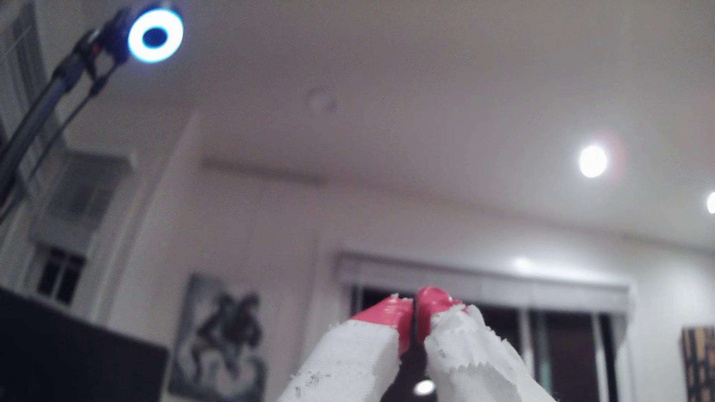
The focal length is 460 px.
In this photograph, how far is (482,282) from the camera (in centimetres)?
156.9

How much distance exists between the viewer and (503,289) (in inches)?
61.58
